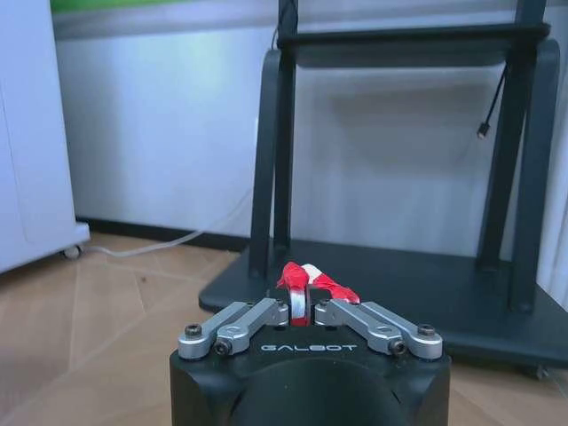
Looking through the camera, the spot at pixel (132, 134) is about 120.1 cm away.
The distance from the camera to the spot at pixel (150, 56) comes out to 111.0 cm.
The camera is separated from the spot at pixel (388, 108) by 93.9 cm.
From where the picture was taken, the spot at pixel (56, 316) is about 76.3 cm away.
